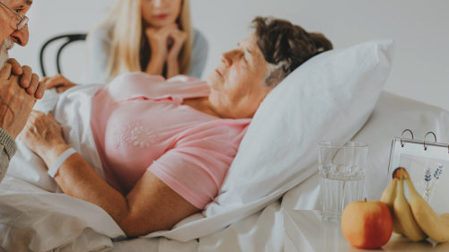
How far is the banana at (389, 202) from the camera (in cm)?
101.3
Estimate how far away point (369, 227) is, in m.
0.946
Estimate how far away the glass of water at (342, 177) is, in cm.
110.9
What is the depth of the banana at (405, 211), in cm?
98.9
